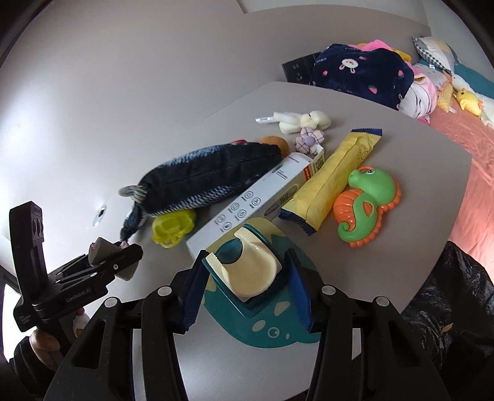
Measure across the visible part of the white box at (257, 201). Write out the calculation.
Physical size ≈ 3.6 cm
Edges: (247, 189), (271, 219)
Size in the image = √((271 − 247)² + (219 − 189)²) = 38 px
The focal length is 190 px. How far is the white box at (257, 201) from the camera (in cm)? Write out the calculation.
Distance = focal length × physical size / size in the image = 190 × 3.6 / 38 = 18.0 cm
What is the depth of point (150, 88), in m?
0.313
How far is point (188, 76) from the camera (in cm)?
33.8
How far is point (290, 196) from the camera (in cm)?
17.9
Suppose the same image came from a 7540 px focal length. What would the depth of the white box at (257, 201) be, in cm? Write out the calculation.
Distance = focal length × physical size / size in the image = 7540 × 3.6 / 38 = 714.3 cm
